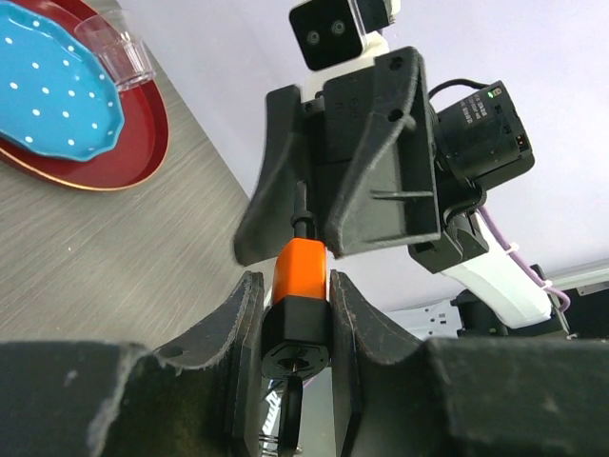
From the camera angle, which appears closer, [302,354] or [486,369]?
[486,369]

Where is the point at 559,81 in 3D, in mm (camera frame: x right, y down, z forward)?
(403, -236, 584)

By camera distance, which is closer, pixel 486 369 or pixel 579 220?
pixel 486 369

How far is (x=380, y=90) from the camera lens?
194 mm

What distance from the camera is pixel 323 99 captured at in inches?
8.90

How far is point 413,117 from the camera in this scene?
202 mm

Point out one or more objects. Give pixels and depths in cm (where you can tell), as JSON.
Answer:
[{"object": "dark key", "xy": [288, 405], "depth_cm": 11.6}, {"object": "clear cup", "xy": [114, 47]}, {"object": "blue dish", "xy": [52, 90], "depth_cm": 46.1}, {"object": "padlock", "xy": [304, 271], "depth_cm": 13.2}]

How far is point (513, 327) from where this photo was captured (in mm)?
455

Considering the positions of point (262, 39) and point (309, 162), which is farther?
point (262, 39)

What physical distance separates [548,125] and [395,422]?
725 mm

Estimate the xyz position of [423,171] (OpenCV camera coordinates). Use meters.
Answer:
(0.063, -0.031, 0.198)

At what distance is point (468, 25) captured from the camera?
574 mm

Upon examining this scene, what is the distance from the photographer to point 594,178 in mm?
655

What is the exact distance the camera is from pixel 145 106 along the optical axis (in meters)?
0.603

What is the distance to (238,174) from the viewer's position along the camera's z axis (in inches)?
30.55

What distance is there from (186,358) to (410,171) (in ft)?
0.541

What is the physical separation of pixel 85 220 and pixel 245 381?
46.1 centimetres

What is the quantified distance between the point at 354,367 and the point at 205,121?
73.1cm
